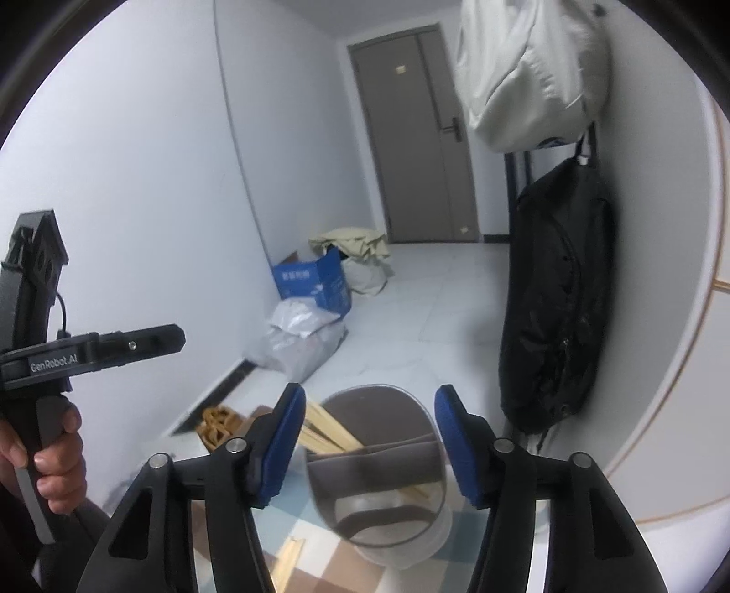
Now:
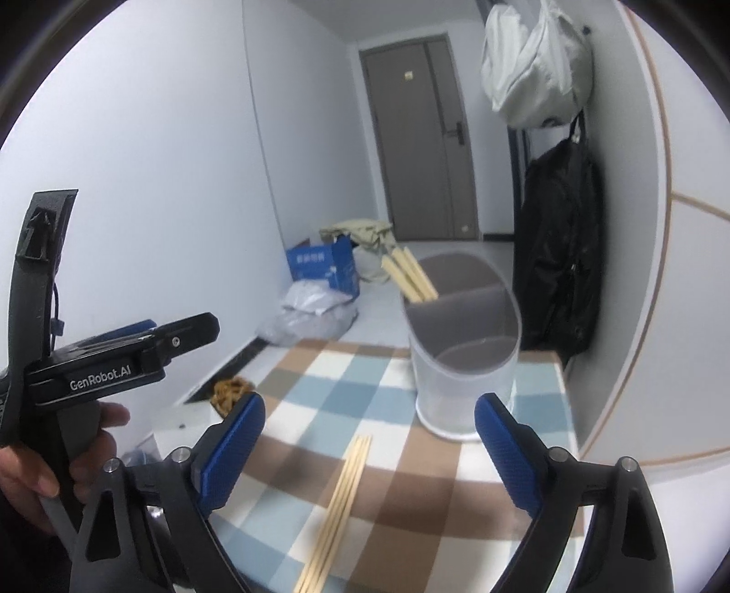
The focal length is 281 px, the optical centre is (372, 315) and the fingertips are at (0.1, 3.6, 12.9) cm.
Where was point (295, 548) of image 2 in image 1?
out of view
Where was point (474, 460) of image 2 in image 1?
[391, 587]
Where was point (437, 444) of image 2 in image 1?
[360, 565]
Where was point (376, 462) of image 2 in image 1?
[305, 566]
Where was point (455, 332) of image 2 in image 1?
[368, 481]
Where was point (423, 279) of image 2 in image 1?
[336, 428]
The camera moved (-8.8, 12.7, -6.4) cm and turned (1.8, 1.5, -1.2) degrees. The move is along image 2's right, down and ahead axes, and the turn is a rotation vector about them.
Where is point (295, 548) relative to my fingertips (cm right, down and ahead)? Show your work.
In image 1: out of view, so can't triangulate
Depth: about 17.5 cm
Right of the camera: about -6.7 cm
Down from the camera: about 20.4 cm
Offset = (right, down, depth) - fingertips = (-6.7, 20.4, 17.5) - (0.1, 3.6, 12.9) = (-6.8, 16.8, 4.6) cm
Is that point where the fingertips would close? no
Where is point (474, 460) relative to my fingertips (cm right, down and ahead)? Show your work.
In image 1: (391, 587)
Lens distortion: too large to triangulate
Depth: about 23.7 cm
Right of the camera: about 10.1 cm
Down from the camera: about 14.3 cm
Offset = (right, down, depth) - fingertips = (10.1, 14.3, 23.7) - (0.1, 3.6, 12.9) = (10.0, 10.7, 10.8) cm
Is that point where the fingertips would close? no
